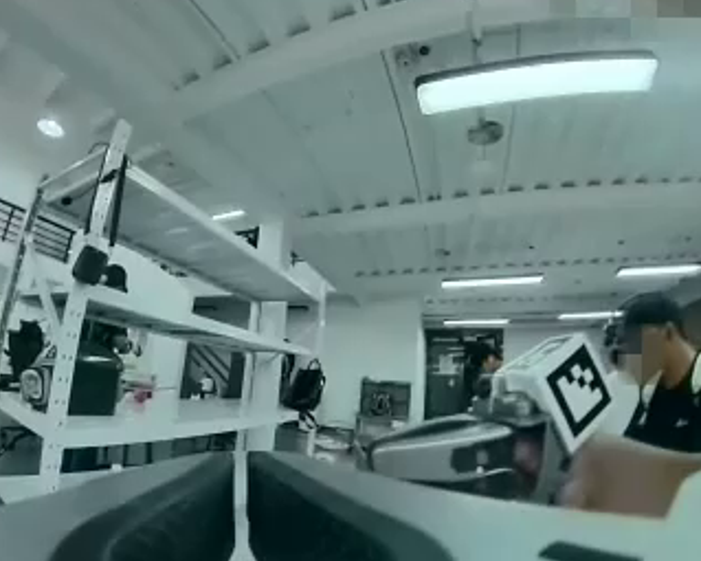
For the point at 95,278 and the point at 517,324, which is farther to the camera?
the point at 517,324

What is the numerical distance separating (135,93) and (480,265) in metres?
4.55

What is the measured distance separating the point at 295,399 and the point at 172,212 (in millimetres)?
1621

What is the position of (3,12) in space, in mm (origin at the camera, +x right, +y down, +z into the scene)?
(-1385, -1257, 681)

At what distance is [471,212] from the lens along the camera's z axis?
10.219ft

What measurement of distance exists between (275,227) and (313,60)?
5.454ft

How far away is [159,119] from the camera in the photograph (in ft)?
5.37

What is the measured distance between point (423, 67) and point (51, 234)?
6980mm

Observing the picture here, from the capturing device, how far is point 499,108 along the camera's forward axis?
2067mm

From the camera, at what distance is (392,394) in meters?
5.39

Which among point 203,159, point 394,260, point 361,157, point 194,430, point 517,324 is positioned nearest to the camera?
point 194,430

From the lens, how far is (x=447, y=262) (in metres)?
4.66

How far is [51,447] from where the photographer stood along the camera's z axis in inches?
21.75

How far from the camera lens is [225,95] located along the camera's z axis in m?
1.63

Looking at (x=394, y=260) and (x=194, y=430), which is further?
(x=394, y=260)

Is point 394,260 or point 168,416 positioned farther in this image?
point 394,260

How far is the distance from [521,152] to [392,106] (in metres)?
1.12

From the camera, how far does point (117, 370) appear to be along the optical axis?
94.7cm

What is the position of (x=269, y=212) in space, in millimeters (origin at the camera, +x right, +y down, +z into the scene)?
(-694, -610, 2846)

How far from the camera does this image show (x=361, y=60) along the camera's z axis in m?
1.71

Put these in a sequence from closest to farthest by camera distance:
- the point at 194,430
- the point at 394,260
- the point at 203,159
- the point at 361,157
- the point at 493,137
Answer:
the point at 194,430
the point at 493,137
the point at 203,159
the point at 361,157
the point at 394,260

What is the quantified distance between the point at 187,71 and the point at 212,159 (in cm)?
63.3

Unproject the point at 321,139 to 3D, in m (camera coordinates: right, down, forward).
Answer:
(-0.169, -1.029, 2.355)
